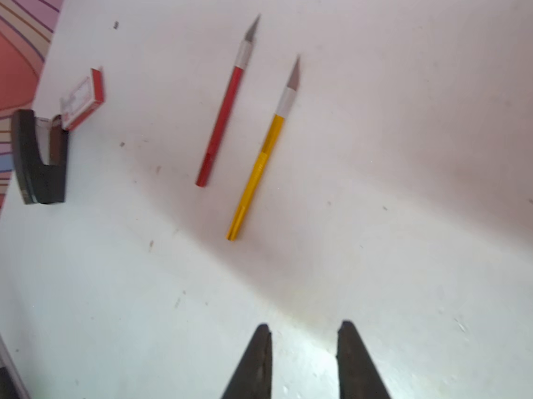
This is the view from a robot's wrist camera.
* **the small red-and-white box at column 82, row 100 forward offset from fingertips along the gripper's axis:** 28.2 cm.
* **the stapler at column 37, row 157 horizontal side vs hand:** Left.
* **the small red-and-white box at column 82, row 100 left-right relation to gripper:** Left.
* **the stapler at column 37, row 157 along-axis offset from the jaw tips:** 24.9 cm.
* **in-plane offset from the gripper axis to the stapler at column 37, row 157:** 30.1 cm to the left, then 6.6 cm down.
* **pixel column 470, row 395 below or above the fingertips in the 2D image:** Below.
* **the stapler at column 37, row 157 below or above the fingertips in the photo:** Above.
